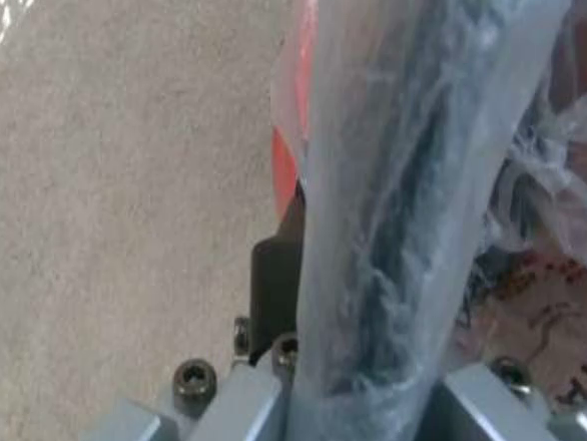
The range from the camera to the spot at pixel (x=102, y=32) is 41.7 cm.
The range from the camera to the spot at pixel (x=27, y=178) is 40.0 cm.
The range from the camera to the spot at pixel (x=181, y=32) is 43.0 cm.
